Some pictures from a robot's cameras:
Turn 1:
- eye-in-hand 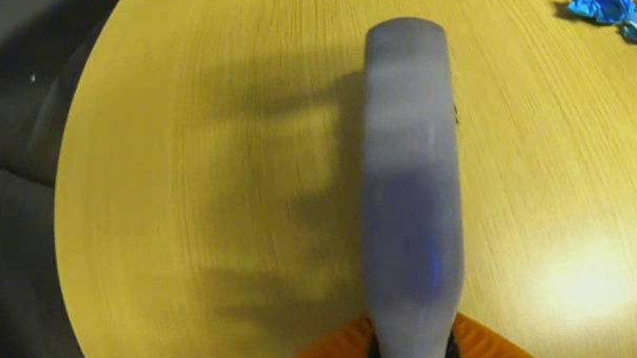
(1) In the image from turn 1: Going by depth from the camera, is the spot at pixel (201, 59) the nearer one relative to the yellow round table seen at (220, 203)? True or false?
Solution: false
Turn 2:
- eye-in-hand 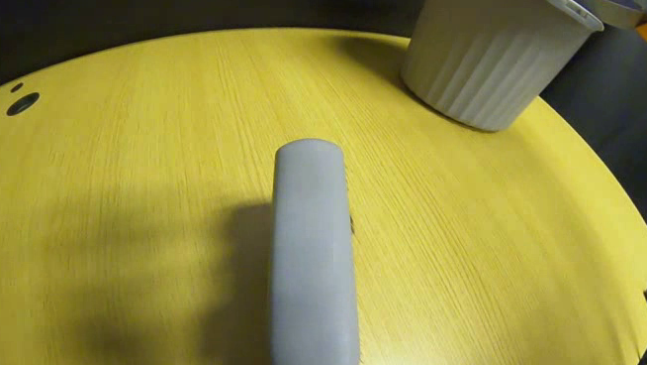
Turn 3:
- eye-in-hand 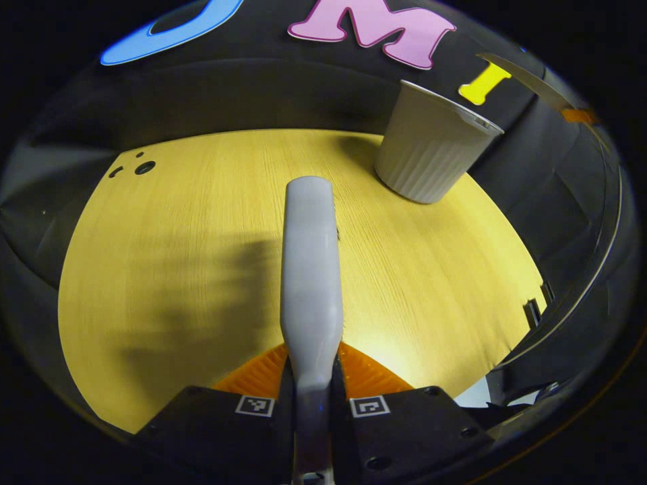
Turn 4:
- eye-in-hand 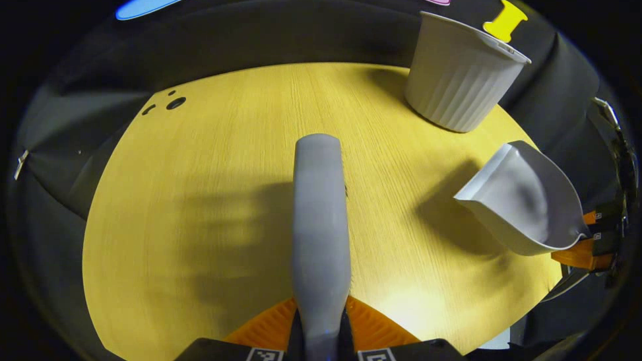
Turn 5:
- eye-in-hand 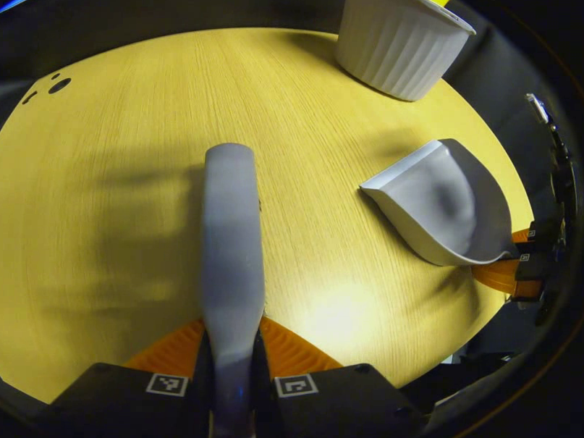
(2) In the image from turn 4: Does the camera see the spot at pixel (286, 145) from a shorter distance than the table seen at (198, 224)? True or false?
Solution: false
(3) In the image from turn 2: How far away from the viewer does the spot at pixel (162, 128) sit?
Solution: The spot at pixel (162, 128) appears at a camera distance of 23.6cm.
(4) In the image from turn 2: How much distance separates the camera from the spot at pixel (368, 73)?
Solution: Measured from the camera, the spot at pixel (368, 73) is 36.6cm away.
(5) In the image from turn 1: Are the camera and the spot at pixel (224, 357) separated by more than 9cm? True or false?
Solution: true
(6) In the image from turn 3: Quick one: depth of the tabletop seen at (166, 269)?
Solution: From where the picture was taken, the tabletop seen at (166, 269) is about 21.5cm away.
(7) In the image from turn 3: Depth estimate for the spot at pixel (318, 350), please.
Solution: The camera is separated from the spot at pixel (318, 350) by 8.6cm.
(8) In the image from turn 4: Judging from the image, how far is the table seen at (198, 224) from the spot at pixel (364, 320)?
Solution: The actual distance between the table seen at (198, 224) and the spot at pixel (364, 320) is close to 20.7cm.
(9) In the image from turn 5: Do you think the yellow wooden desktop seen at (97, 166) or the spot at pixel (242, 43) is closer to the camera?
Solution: Weighing the yellow wooden desktop seen at (97, 166) against the spot at pixel (242, 43) for camera distance, the nearer is the yellow wooden desktop seen at (97, 166).
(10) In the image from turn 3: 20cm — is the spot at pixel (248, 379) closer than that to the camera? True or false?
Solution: true
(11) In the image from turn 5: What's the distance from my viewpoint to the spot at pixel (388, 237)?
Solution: The distance between the lens and the spot at pixel (388, 237) is 20.6cm.
